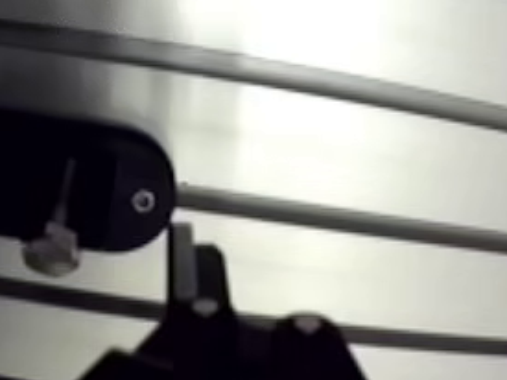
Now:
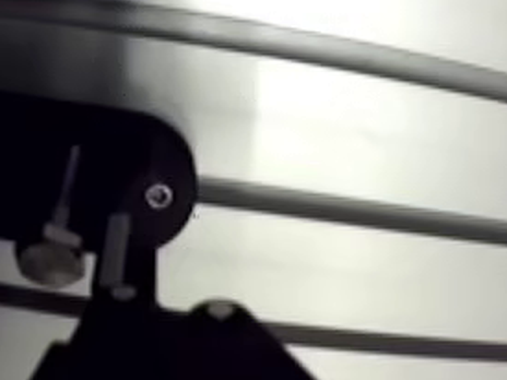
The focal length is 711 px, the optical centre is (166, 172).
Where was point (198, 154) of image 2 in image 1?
[178, 165]
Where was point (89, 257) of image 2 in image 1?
[86, 252]
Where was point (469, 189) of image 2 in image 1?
[417, 196]
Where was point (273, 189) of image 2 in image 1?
[244, 196]
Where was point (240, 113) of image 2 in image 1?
[214, 130]
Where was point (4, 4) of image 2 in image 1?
[11, 35]
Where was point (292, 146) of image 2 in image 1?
[259, 159]
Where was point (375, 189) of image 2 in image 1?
[332, 196]
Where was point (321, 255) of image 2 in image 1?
[286, 254]
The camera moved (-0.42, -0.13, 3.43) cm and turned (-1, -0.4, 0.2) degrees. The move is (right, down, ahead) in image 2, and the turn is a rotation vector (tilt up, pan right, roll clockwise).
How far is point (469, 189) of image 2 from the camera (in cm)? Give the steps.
Match in image 1: (417, 196)
Lens distortion: too large to triangulate
Depth by eye ≈ 21.8 cm
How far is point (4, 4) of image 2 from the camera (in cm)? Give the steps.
Match in image 1: (11, 35)
Lens distortion: too large to triangulate
Depth by eye ≈ 20.5 cm
